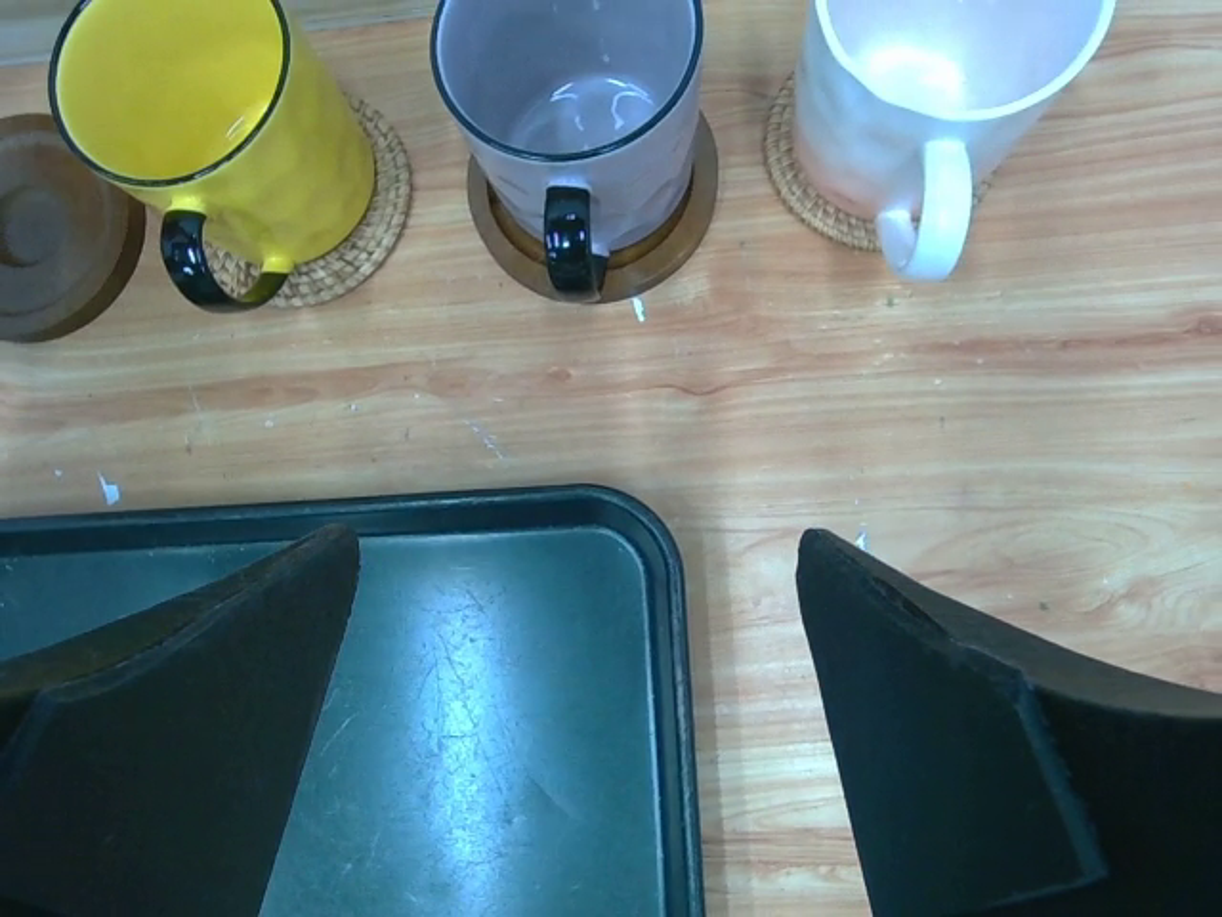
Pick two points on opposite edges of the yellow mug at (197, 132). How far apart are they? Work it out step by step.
Real span: about 8.0 cm
Edge pixels: (125, 188), (311, 46)
Apparent span = sqrt((311 - 125)^2 + (188 - 46)^2) = 234 px
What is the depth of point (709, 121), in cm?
32.8
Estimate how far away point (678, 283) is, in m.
0.320
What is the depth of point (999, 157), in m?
0.250
